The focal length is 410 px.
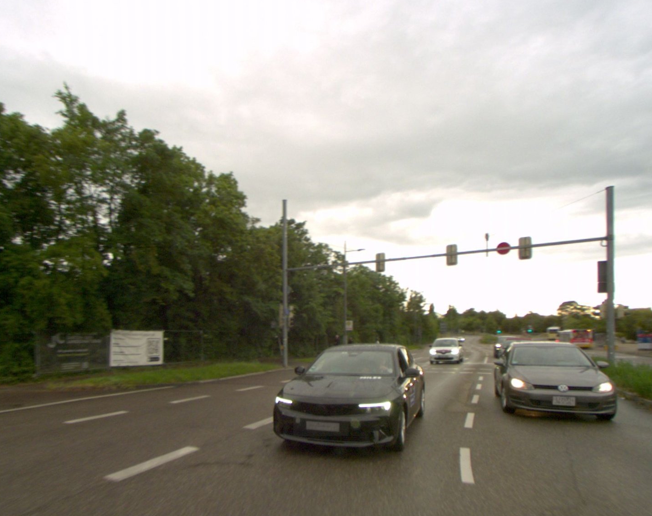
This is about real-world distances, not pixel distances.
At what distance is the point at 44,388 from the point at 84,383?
121cm

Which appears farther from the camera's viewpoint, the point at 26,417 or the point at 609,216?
the point at 609,216

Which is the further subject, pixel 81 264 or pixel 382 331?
pixel 382 331

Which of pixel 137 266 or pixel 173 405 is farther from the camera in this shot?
pixel 137 266

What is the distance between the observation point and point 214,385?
14903 millimetres

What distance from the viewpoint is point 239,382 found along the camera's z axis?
15856mm

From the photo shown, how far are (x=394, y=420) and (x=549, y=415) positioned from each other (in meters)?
4.20

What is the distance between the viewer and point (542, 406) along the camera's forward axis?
8.23 m

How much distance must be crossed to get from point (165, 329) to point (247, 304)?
6.16 meters

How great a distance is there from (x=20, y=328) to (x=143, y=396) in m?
5.98

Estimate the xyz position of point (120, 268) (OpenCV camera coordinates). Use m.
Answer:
(-8.95, 0.37, 16.97)

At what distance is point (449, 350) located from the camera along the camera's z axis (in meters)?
26.4

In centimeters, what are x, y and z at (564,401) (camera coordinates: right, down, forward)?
(440, 273, 824)

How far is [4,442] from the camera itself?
5.89m

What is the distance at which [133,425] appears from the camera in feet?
24.1

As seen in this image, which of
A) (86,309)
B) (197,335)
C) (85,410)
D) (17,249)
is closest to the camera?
(85,410)

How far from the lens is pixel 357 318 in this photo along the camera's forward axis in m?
55.3

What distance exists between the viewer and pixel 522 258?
21171 mm

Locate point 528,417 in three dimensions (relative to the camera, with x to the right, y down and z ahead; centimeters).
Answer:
(384, 311, 831)

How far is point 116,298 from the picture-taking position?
1718cm

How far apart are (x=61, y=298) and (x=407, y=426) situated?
508 inches

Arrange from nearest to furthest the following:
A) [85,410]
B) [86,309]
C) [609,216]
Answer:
[85,410]
[86,309]
[609,216]

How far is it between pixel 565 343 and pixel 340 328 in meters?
49.4
